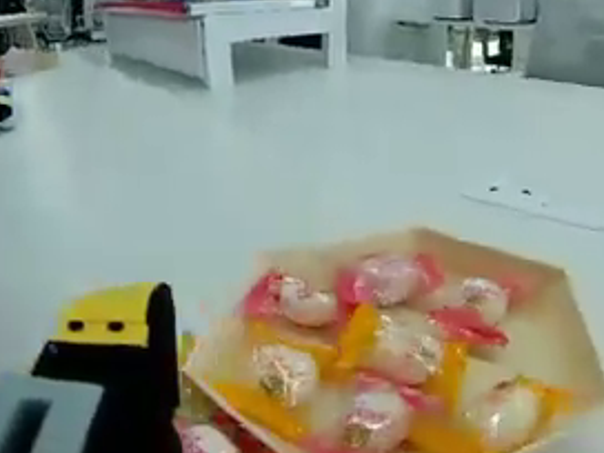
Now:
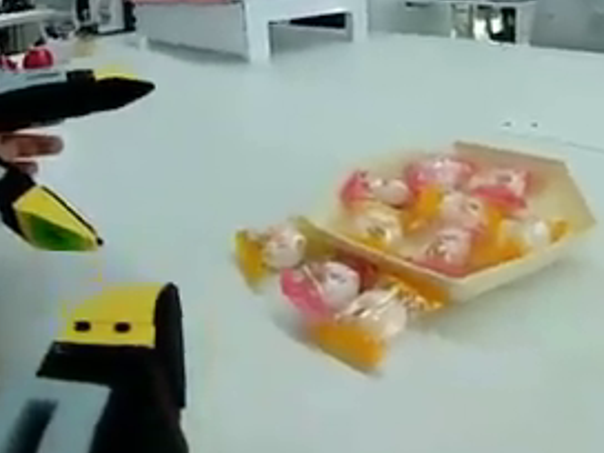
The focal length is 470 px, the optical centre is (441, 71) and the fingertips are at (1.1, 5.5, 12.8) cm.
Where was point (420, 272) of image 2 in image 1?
out of view
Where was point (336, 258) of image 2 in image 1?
[212, 427]
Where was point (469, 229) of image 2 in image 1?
[416, 388]
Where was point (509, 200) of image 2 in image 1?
[481, 334]
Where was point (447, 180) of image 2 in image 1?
[395, 297]
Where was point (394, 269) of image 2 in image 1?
out of view
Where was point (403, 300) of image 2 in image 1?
out of view
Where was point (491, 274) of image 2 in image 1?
out of view
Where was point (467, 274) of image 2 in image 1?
out of view
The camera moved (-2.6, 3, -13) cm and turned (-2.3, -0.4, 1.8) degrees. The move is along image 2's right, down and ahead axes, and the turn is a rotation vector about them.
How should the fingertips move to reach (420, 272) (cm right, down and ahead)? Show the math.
Same point in image 1: out of view, so can't triangulate
Estimated depth ~ 25.5 cm
Right of the camera ~ -1.2 cm
Down from the camera ~ 11.6 cm
Offset = (right, down, depth) - fingertips = (-1.2, 11.6, 25.5) - (1.1, 5.5, 12.8) = (-2.3, 6.1, 12.7) cm
Between the fingers? no
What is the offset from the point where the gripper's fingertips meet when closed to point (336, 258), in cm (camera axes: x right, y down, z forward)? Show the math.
Same point in image 1: (212, 427)
Lens distortion: too large to triangulate
Estimated depth ~ 28.5 cm
Right of the camera ~ -6.9 cm
Down from the camera ~ 12.3 cm
Offset = (right, down, depth) - fingertips = (-6.9, 12.3, 28.5) - (1.1, 5.5, 12.8) = (-8.0, 6.8, 15.7) cm
Between the fingers? no
